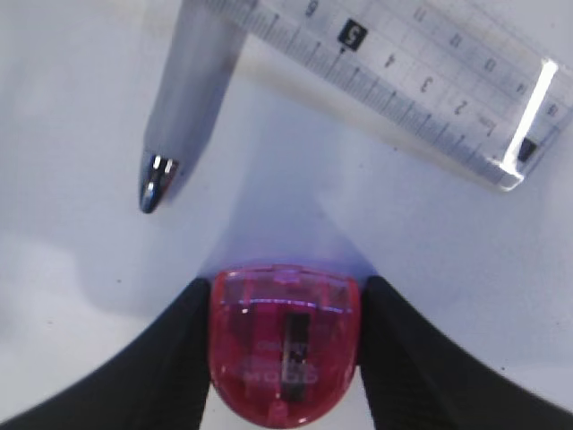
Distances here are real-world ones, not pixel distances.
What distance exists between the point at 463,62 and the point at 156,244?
0.283ft

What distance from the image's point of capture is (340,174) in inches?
4.27

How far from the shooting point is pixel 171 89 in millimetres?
96

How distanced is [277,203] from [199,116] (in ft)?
0.095

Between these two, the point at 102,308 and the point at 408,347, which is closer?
the point at 408,347

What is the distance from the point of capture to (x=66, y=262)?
0.118 m

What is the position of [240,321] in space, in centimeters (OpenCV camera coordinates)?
(-1.1, 2.9, 10.2)

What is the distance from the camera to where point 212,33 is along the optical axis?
0.301 feet

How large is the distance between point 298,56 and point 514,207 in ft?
0.214

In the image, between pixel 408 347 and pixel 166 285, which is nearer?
pixel 408 347

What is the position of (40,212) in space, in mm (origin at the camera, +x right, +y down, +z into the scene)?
(-63, 4, 113)

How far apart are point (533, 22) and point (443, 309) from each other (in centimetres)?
7.4

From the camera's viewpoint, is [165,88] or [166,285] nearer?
[165,88]

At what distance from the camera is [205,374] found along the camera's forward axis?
0.108 m

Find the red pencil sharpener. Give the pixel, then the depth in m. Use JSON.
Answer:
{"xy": [282, 345], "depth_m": 0.102}

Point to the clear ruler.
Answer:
(403, 89)

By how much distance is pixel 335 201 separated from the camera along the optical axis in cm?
11.1

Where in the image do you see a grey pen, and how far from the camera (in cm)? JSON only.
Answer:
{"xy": [193, 81], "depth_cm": 9.5}

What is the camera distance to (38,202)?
11.2 cm

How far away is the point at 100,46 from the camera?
9.9 centimetres
